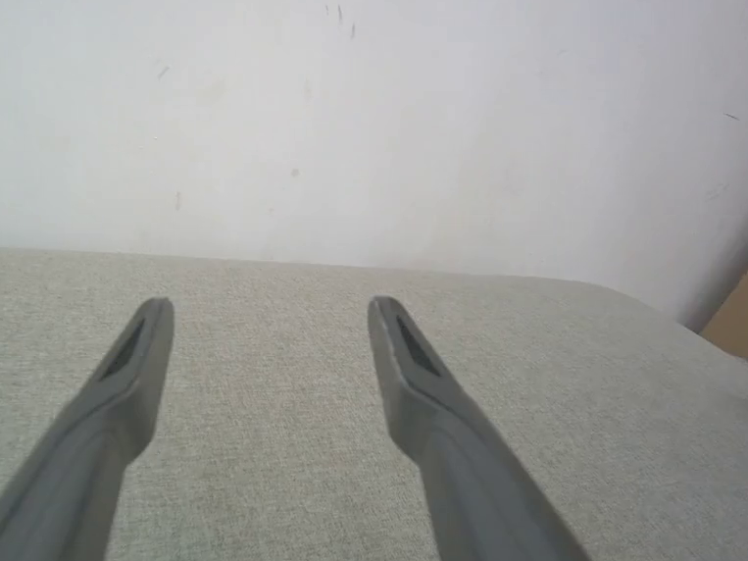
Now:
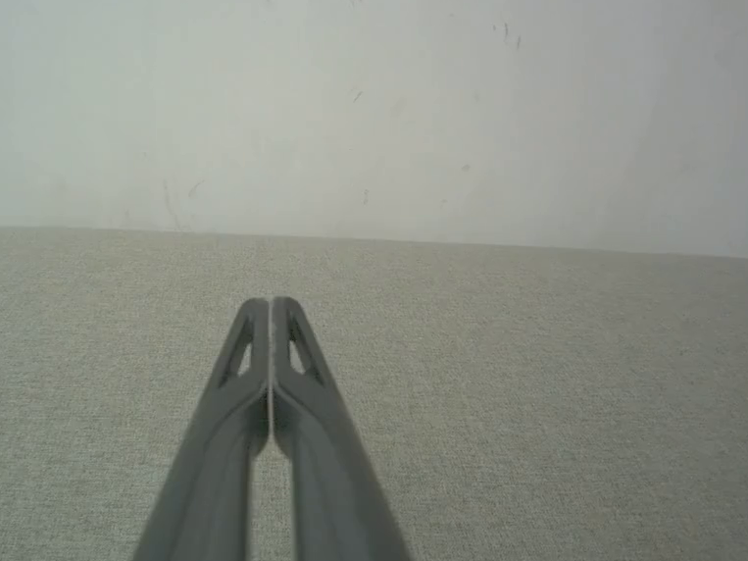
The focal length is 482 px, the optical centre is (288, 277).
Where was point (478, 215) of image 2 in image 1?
[309, 227]
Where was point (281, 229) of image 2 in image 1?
[65, 237]
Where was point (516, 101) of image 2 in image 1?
[350, 100]
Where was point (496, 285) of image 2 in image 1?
[321, 327]
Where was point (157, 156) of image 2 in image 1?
out of view
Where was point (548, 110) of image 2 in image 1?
[384, 114]
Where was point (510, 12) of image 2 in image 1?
out of view
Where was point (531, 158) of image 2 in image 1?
[365, 166]
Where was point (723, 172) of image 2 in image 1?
[543, 193]
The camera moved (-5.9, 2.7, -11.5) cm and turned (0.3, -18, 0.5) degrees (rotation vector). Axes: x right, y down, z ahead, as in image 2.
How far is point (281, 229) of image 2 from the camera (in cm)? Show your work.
Same point in image 1: (65, 237)
Lens distortion: small
With the camera's turn undone = (65, 237) rotated by (-0.3, 18, -0.5) degrees = (230, 244)
Disparity in x = 230 - 281 = -51 px
Pixels from centre = 230 - 288 = -58 px
Depth = (focal length * move right - pixels from centre * move ahead) / disparity = (482 * (-5.9) - (-58) * (-11.5)) / (-51) = (-2843.8 - 667) / (-51) = -3510.8 / (-51) = 68.8 cm
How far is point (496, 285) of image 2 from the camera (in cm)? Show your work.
Same point in image 1: (321, 327)
Lens distortion: small
With the camera's turn undone = (321, 327) rotated by (-0.3, 18, -0.5) degrees = (482, 332)
Disparity in y = 332 - 285 = 47 px
Pixels from centre = 332 - 277 = 55 px
Depth = (focal length * move down - pixels from centre * move ahead) / disparity = (482 * 2.7 - 55 * (-11.5)) / 47 = (1301.4 - (-632.5)) / 47 = 1933.9 / 47 = 41.1 cm
